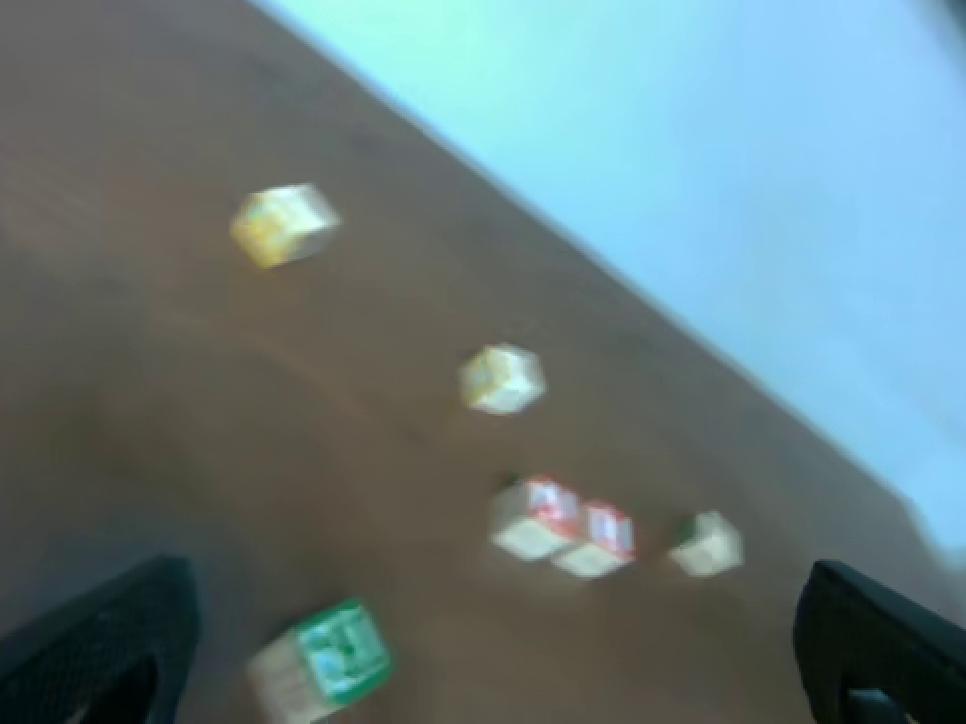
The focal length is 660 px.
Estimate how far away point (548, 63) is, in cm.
58.0
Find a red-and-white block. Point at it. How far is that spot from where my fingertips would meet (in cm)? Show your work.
Where the fingertips would meet: pixel (486, 594), depth ≈ 9.5 cm
Red-and-white block: pixel (600, 552), depth ≈ 36.6 cm
Ahead = object depth - fingertip depth = 36.6 - 9.5 = 27.1 cm
Right of the fingertips ≈ 6.1 cm
Down from the fingertips ≈ 7.2 cm
Distance = √(ahead² + right² + down²) = √(27.1² + 6.1² + 7.2²) = 28.7 cm
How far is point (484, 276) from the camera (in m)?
0.49
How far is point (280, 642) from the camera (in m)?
0.23
